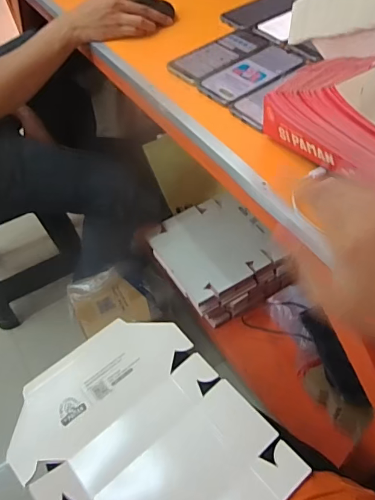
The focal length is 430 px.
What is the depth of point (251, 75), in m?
0.680
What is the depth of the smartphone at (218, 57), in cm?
73.2
